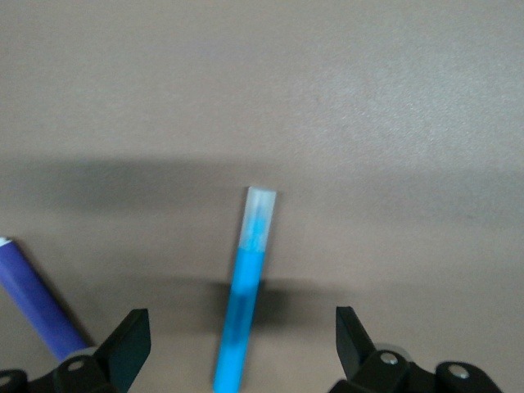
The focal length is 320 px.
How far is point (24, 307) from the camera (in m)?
0.181
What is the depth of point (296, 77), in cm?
17.0
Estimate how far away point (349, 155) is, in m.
0.176
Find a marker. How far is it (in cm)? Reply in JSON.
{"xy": [246, 282], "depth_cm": 17.8}
